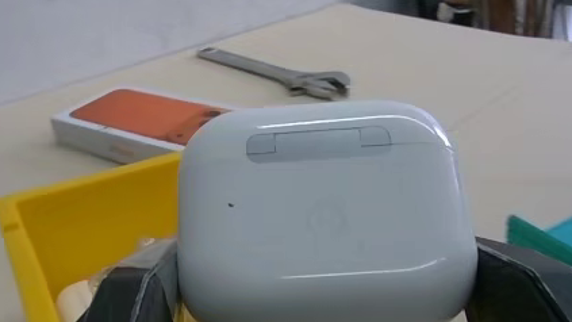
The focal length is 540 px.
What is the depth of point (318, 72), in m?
0.667
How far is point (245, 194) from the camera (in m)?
0.095
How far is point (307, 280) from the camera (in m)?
0.089
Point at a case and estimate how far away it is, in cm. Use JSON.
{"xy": [327, 221], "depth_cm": 9.2}
